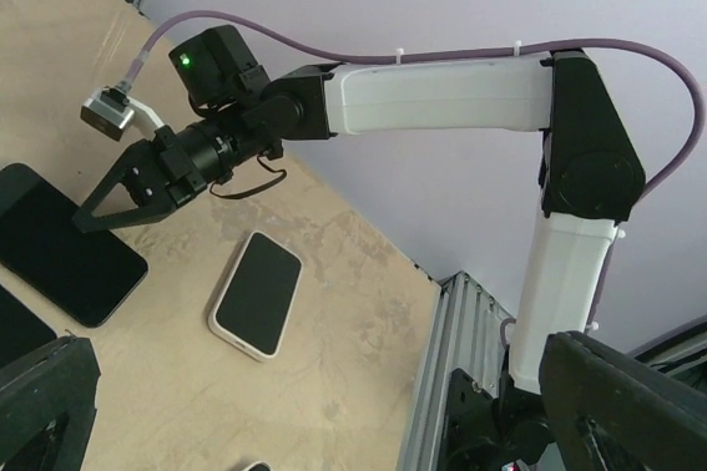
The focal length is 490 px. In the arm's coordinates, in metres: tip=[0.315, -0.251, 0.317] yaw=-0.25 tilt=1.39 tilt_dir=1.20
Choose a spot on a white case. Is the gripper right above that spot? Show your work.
White case: at (222, 332)
Going straight down, the gripper lands: below the image
Error right in the image ≈ 0.095 m
Error up in the image ≈ 0.220 m
Image right, in the arm's axes = (cos(yaw), sin(yaw)) = (cos(-0.25), sin(-0.25)) = (0.969, -0.247)
Image up, in the arm's axes = (-sin(yaw), cos(yaw)) = (0.247, 0.969)
Move = error right × image right + error up × image up = 0.095 × (0.969, -0.247) + 0.220 × (0.247, 0.969) = (0.146, 0.190) m
New position = tip + move = (0.315, -0.251) + (0.146, 0.190) = (0.461, -0.061) m
Distance to move = √(0.146² + 0.190²) = 0.240 m
Lined up (within 0.02 m)? 0.240 ≥ 0.02, so no
